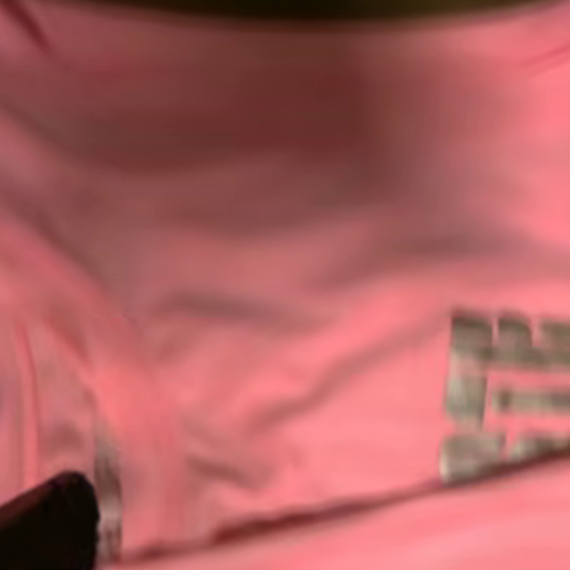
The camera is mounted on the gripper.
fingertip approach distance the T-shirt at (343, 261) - 0.113 meters
